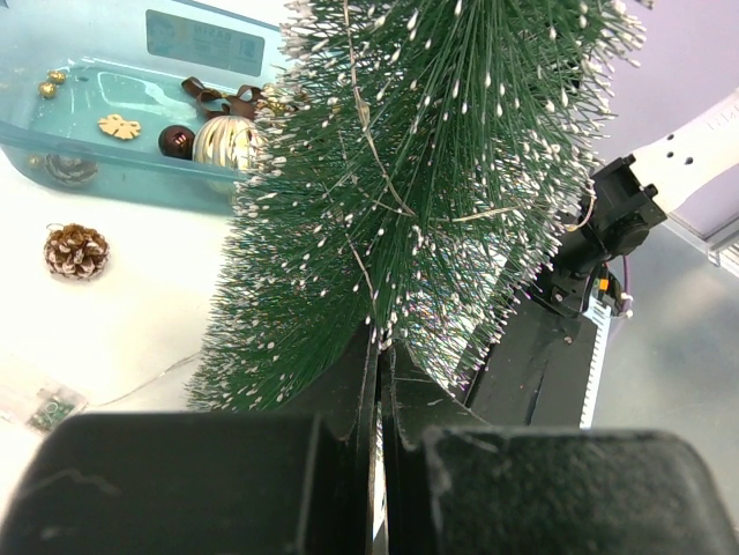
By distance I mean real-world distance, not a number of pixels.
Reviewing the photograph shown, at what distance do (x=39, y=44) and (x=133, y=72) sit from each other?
0.277 feet

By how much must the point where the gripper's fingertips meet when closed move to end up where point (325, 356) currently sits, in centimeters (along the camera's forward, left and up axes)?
(0.8, 1.8, -0.8)

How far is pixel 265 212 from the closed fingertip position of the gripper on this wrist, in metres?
0.056

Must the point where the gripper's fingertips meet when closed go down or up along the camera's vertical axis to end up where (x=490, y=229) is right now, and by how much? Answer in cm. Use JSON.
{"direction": "up", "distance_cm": 3.4}

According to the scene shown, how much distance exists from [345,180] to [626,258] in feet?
2.171

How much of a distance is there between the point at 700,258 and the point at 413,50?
33.28 inches

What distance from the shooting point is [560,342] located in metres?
0.523

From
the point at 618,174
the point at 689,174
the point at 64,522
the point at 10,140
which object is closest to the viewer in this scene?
the point at 64,522

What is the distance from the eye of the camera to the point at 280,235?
15.3 centimetres

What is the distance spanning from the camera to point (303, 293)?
15.7 centimetres

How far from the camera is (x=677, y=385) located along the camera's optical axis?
0.560 metres

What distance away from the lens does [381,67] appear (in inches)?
4.61

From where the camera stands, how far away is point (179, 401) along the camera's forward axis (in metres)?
0.340

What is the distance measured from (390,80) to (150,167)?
0.960 feet

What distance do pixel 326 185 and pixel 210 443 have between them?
0.113 metres

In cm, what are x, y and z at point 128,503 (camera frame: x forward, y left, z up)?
(3.0, 1.7, -1.5)

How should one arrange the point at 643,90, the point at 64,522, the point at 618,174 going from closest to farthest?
the point at 64,522 → the point at 618,174 → the point at 643,90

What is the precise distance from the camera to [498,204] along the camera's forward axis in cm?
13.7

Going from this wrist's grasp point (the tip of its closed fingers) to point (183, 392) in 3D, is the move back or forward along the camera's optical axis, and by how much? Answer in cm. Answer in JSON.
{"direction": "forward", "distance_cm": 19.5}

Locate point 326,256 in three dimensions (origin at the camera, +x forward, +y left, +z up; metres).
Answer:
(0.148, 0.016, 0.007)

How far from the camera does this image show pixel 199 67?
51.8cm

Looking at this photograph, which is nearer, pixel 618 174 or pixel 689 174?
pixel 689 174

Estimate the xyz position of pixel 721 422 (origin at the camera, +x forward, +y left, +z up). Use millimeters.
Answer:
(551, -427, -178)

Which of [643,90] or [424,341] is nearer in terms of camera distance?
[424,341]

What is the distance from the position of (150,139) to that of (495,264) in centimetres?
43.6

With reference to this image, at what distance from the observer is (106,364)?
334 millimetres

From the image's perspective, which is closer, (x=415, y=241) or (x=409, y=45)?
(x=409, y=45)
